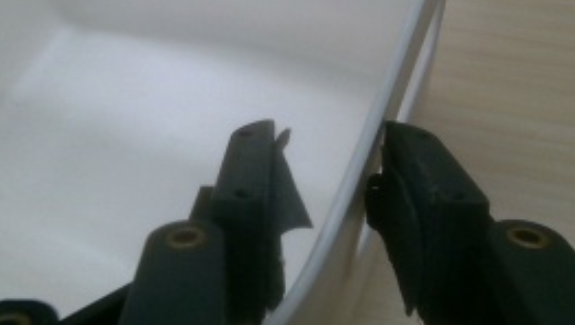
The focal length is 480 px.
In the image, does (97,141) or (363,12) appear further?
(97,141)

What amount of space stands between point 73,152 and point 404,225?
0.230 metres

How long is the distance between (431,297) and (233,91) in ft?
0.677

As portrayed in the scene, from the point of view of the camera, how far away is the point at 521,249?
0.067m

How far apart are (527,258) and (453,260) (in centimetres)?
1.2

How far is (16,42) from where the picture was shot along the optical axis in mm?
278

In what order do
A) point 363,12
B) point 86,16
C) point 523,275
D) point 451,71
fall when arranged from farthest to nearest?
point 86,16 → point 451,71 → point 363,12 → point 523,275

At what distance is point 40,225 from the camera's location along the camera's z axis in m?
0.250

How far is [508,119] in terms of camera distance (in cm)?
24.0

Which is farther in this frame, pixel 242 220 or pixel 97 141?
pixel 97 141

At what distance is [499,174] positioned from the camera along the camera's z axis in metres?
0.229

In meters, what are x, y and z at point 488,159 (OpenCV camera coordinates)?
(0.098, -0.002, 0.233)

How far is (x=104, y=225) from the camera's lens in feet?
0.803

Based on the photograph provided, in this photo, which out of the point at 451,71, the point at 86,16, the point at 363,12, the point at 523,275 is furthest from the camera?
the point at 86,16

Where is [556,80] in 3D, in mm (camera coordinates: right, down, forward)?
(140, -43, 245)

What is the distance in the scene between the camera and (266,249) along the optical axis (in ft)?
0.252

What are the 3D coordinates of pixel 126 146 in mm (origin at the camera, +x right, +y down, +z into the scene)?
(-89, -9, 262)

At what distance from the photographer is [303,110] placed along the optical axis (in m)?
0.254

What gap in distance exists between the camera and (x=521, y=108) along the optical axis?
0.793ft

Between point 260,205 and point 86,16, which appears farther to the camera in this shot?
point 86,16

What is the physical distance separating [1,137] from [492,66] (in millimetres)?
280

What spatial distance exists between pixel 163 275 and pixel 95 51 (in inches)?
10.38
